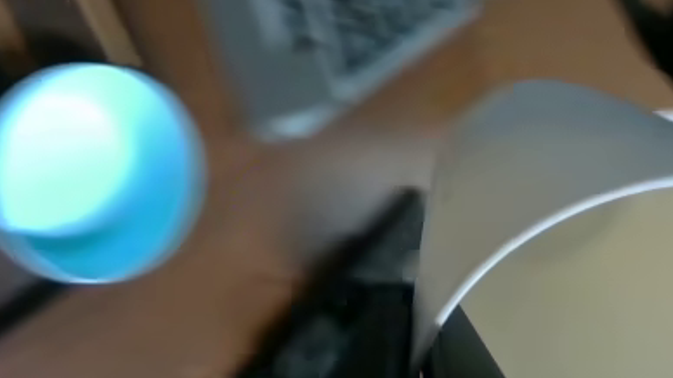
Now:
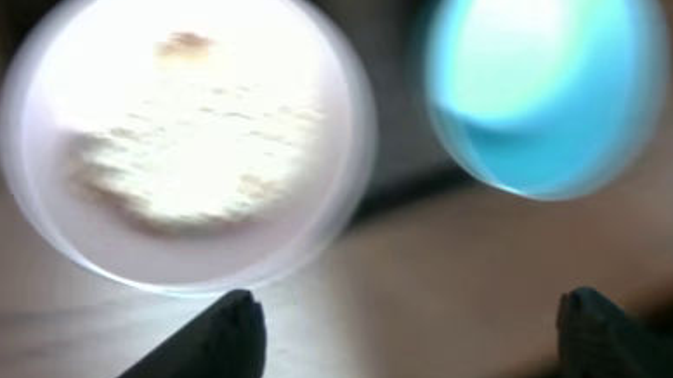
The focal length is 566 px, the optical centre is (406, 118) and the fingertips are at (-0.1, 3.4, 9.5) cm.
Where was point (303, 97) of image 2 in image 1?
out of view
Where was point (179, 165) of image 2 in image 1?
out of view
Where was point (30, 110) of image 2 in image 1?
out of view
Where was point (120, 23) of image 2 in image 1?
out of view
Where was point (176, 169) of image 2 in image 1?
out of view
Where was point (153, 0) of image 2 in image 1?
out of view
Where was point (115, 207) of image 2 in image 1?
out of view
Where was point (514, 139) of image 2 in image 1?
[90, 238]
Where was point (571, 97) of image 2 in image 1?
[133, 188]
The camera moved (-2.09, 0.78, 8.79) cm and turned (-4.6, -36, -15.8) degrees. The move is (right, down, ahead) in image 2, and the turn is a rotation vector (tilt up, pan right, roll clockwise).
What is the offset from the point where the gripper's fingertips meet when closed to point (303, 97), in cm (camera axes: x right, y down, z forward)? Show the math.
Match in image 1: out of view, so can't triangulate
Depth ≈ 24.1 cm
Right of the camera = (x − centre x) × depth / focal length = (303 − 406) × 24.1 / 566 = -4.4 cm
Down from the camera = (y − centre y) × depth / focal length = (97 − 118) × 24.1 / 566 = -0.9 cm
From the fingertips = (right, down, depth) − fingertips = (-4.4, -0.9, 24.1) − (-0.1, 3.4, 9.5) = (-4.3, -4.3, 14.6) cm
Is that point where the fingertips would close? no
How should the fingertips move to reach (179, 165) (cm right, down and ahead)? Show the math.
Match in image 1: out of view, so can't triangulate
Depth ≈ 23.7 cm
Right of the camera = (x − centre x) × depth / focal length = (179 − 406) × 23.7 / 566 = -9.5 cm
Down from the camera = (y − centre y) × depth / focal length = (165 − 118) × 23.7 / 566 = 2.0 cm
From the fingertips = (right, down, depth) − fingertips = (-9.5, 2.0, 23.7) − (-0.1, 3.4, 9.5) = (-9.4, -1.4, 14.2) cm
Is that point where the fingertips would close? no
